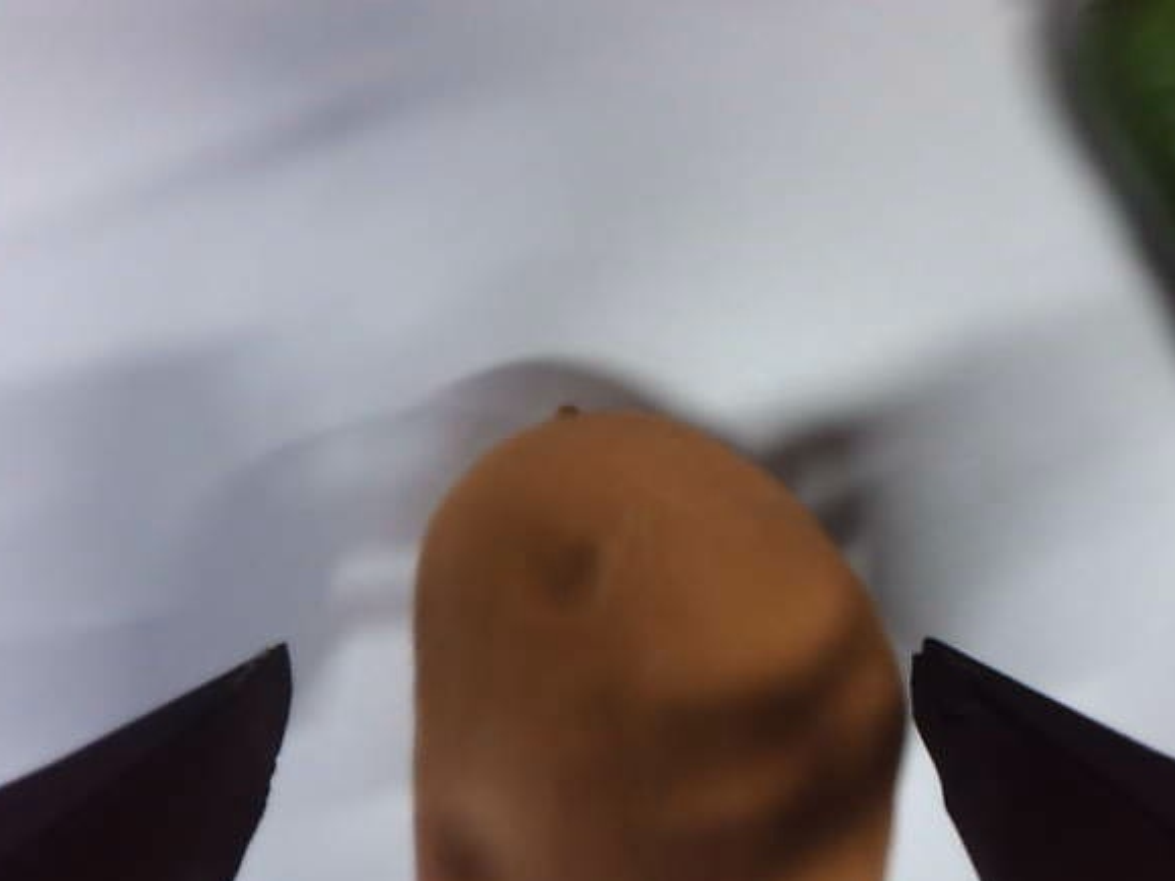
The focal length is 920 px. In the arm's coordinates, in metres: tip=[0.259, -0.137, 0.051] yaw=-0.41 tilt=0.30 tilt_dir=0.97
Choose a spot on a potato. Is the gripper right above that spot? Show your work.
Potato: at (652, 711)
Where the gripper would land: (605, 674)
Offset right in the picture ≈ 0.004 m
Offset up in the picture ≈ 0.003 m
Picture right, in the arm's axes = (cos(yaw), sin(yaw)) = (cos(-0.41), sin(-0.41)) = (0.917, -0.399)
Picture up, in the arm's axes = (-sin(yaw), cos(yaw)) = (0.399, 0.917)
Move = offset right × picture right + offset up × picture up = 0.004 × (0.917, -0.399) + 0.003 × (0.399, 0.917) = (0.005, 0.001) m
New position = tip + move = (0.259, -0.137) + (0.005, 0.001) = (0.264, -0.136) m
Distance to move = √(0.005² + 0.001²) = 0.005 m
Lined up (within 0.02 m)? 0.005 < 0.02, so yes
